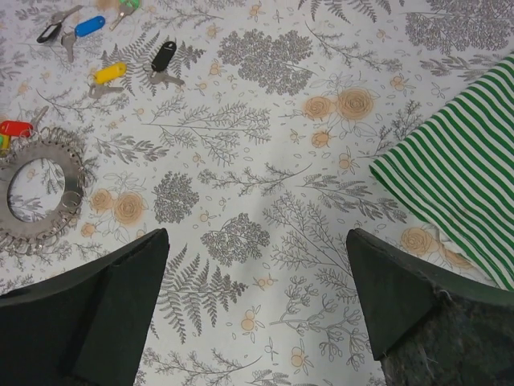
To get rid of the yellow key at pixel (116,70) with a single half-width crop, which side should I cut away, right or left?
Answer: Left.
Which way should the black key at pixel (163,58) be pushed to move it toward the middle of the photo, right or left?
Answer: Right.
